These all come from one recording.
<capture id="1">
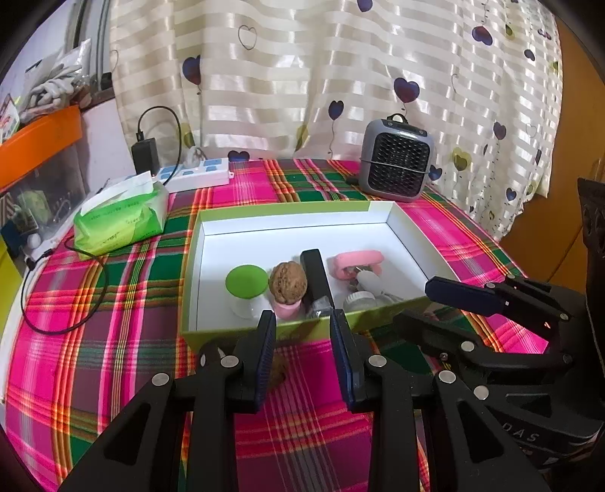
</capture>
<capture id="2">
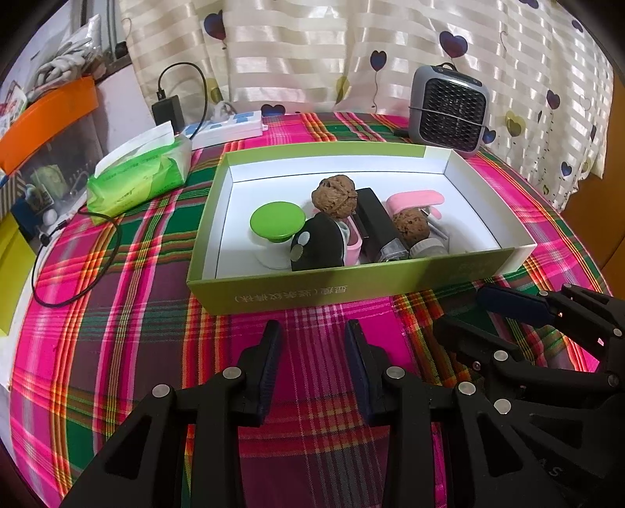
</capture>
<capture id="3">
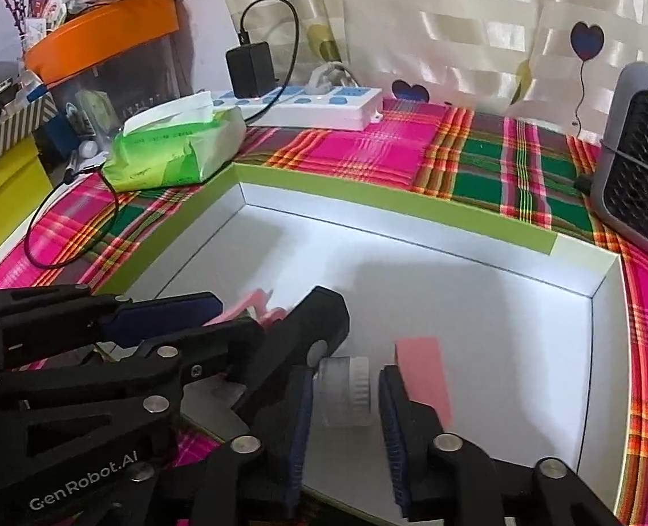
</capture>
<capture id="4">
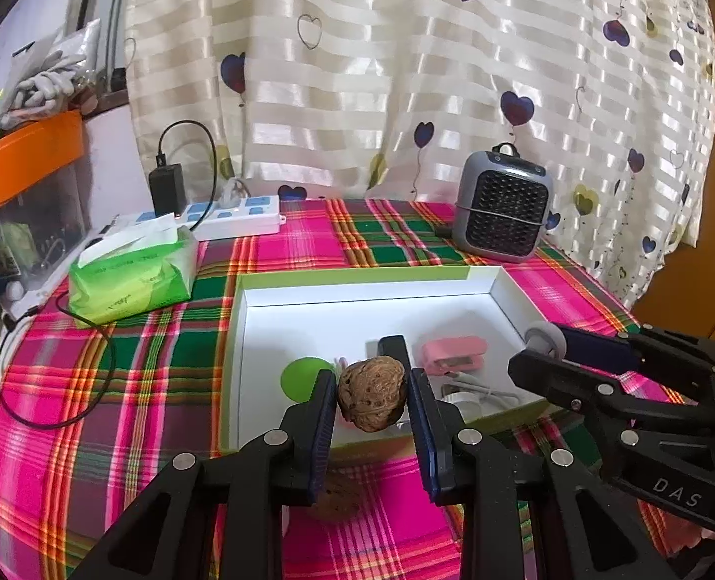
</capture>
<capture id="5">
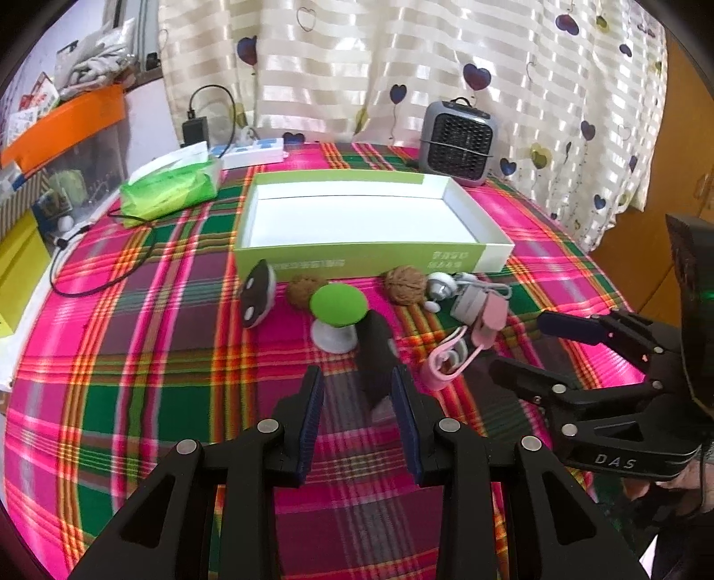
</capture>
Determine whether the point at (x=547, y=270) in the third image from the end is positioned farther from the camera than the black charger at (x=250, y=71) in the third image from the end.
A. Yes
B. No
B. No
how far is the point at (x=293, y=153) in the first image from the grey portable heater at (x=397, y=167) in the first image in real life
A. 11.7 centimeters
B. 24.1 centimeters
B. 24.1 centimeters
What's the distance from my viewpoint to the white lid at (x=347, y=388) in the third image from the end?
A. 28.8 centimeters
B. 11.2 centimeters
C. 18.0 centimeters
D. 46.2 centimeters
B. 11.2 centimeters
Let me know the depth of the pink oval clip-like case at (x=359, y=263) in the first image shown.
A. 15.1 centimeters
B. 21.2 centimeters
B. 21.2 centimeters
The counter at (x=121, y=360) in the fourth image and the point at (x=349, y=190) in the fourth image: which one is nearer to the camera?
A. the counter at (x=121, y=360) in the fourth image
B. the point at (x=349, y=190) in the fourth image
A. the counter at (x=121, y=360) in the fourth image
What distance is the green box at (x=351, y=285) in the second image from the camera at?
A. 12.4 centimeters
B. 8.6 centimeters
A. 12.4 centimeters
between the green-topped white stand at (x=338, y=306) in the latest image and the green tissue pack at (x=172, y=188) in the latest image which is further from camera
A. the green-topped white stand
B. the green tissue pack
B. the green tissue pack
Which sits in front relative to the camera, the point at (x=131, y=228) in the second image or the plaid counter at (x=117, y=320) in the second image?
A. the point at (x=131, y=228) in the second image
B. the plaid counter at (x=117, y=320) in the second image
B. the plaid counter at (x=117, y=320) in the second image
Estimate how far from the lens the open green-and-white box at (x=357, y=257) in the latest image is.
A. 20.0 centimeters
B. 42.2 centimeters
A. 20.0 centimeters
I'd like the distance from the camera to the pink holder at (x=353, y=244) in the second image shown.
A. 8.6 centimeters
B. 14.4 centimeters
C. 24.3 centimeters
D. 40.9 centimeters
B. 14.4 centimeters
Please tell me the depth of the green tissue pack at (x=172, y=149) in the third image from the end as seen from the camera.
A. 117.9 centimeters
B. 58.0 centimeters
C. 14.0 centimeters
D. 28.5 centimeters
D. 28.5 centimeters
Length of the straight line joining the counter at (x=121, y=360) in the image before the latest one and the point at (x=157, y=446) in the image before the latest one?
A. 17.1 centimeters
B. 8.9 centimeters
B. 8.9 centimeters
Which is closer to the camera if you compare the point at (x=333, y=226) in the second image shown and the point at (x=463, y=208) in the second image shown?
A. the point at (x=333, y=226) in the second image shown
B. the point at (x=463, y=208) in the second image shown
A. the point at (x=333, y=226) in the second image shown
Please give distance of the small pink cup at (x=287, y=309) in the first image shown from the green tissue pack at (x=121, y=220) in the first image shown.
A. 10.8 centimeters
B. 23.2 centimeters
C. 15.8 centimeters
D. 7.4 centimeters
B. 23.2 centimeters
